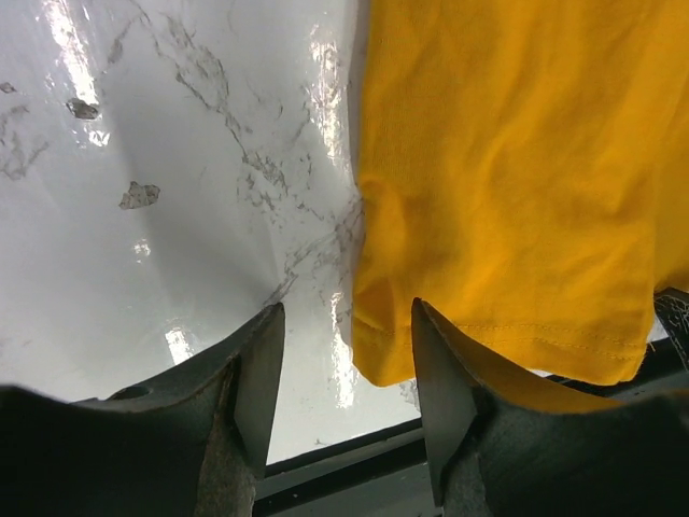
Prompt: I'd like the distance from the camera to the spot at pixel x=253, y=64. I need it in cm. A rough figure will do. Digits only.
Response: 11

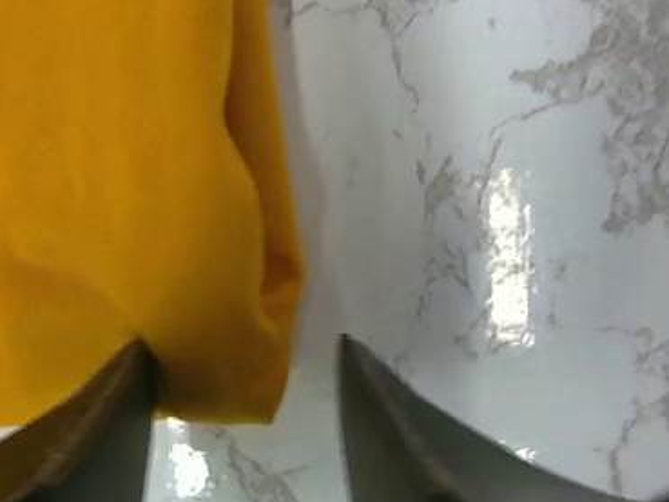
Prompt: I'd like the distance from the camera to the spot at pixel x=176, y=6. I need it in cm. A rough figure will do. Digits only.
Response: 13

